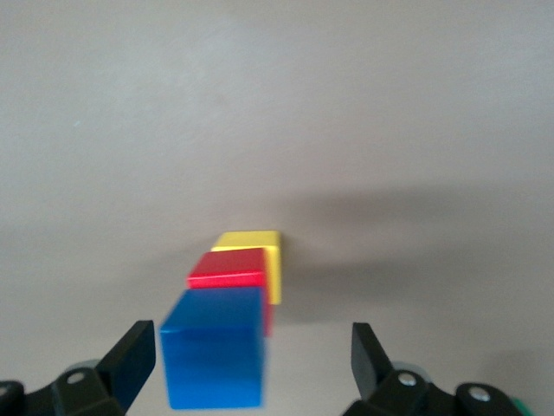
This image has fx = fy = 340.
Please report the distance between the lens and the red block at column 227, row 271. It's 21 centimetres away.
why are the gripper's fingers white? they aren't white, the gripper's fingers are black.
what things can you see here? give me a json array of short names ["blue block", "red block", "yellow block", "black gripper fingers", "green thing at the lower right edge", "grey surface"]
For the log: distance between the red block at column 227, row 271 and the blue block at column 212, row 351? Roughly 6 centimetres in a straight line.
I'd like the distance from the camera to the yellow cube at column 252, row 243. About 27 centimetres.
What distance is the blue block at column 212, row 351 from the camera at? Around 16 centimetres.
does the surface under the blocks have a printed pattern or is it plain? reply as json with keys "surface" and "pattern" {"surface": "grey", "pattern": "plain"}
